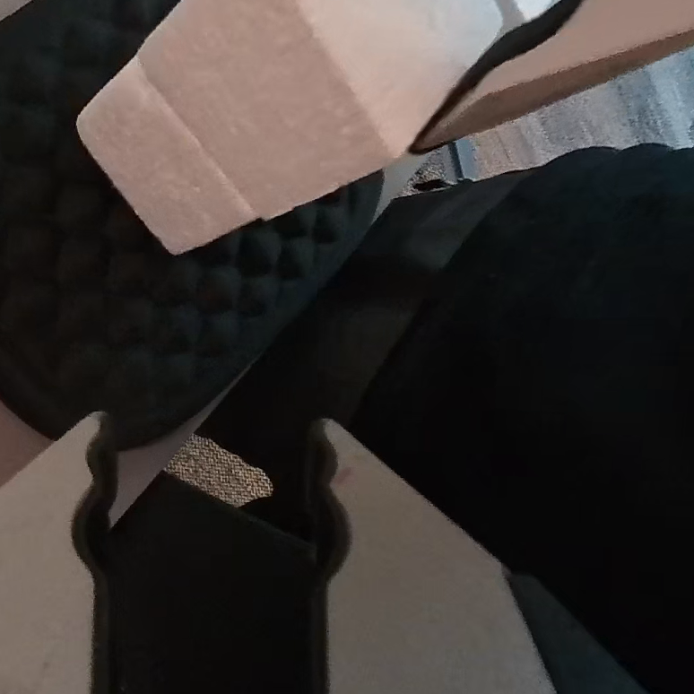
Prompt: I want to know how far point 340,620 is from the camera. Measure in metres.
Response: 0.082 metres or so.

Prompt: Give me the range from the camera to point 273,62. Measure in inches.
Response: Close to 6.3 inches.

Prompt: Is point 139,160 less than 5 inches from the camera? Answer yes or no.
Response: no

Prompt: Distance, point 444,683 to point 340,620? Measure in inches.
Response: Estimated: 0.5 inches.

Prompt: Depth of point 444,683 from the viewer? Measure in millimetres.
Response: Point 444,683 sits about 76 millimetres away.

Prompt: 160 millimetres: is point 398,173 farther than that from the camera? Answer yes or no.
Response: yes

